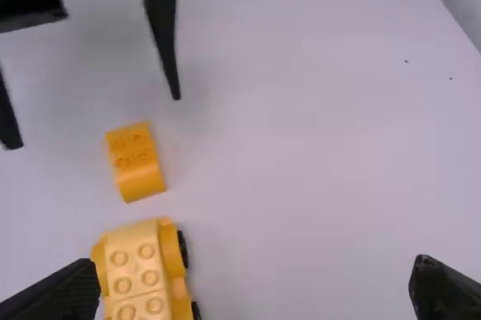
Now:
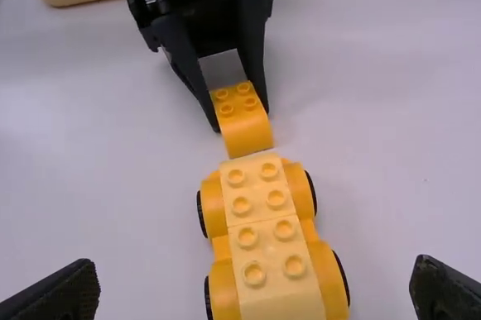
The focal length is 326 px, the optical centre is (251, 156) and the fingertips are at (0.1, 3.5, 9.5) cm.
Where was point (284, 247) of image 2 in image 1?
[153, 319]
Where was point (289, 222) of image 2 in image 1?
[158, 297]
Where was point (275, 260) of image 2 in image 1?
out of view
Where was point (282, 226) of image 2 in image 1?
[153, 301]
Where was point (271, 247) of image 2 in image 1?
[143, 319]
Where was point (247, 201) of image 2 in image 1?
[127, 279]
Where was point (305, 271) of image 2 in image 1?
out of view
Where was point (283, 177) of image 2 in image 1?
[157, 252]
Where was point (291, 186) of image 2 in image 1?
[163, 256]
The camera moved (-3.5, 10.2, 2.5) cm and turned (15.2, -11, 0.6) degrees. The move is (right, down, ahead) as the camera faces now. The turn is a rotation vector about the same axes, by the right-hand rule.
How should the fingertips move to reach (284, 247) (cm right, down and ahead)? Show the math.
In image 1: (153, 319)
Lens distortion: small
With the camera's turn undone = (153, 319) rotated by (-15.2, 11, -0.6) degrees = (209, 437)
Parallax in y = 437 − 247 = 190 px
Pixels from centre = 437 − 156 = 281 px
Depth = (focal length × move down − pixels from centre × move ahead) / parallax = (326 × 10.2 − 281 × 2.5) / 190 = (3325.2 − 702.5) / 190 = 2622.7 / 190 = 13.8 cm
Right of the camera = (x − centre x) × depth / focal length = (284 − 251) × 13.8 / 326 = 1.4 cm
Down from the camera = (y − centre y) × depth / focal length = (247 − 156) × 13.8 / 326 = 3.9 cm
Offset = (right, down, depth) − fingertips = (1.4, 3.9, 13.8) − (0.1, 3.5, 9.5) = (1.3, 0.4, 4.3) cm
Between the fingers? no
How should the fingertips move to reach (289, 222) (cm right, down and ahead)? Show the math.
In image 1: (158, 297)
Lens distortion: small
With the camera's turn undone = (158, 297) rotated by (-15.2, 11, -0.6) degrees = (216, 408)
Parallax in y = 408 − 222 = 186 px
Pixels from centre = 408 − 156 = 252 px
Depth = (focal length × move down − pixels from centre × move ahead) / parallax = (326 × 10.2 − 252 × 2.5) / 186 = (3325.2 − 630) / 186 = 2695.2 / 186 = 14.5 cm
Right of the camera = (x − centre x) × depth / focal length = (289 − 251) × 14.5 / 326 = 1.7 cm
Down from the camera = (y − centre y) × depth / focal length = (222 − 156) × 14.5 / 326 = 2.9 cm
Offset = (right, down, depth) − fingertips = (1.7, 2.9, 14.5) − (0.1, 3.5, 9.5) = (1.6, -0.6, 5.0) cm
Between the fingers? no
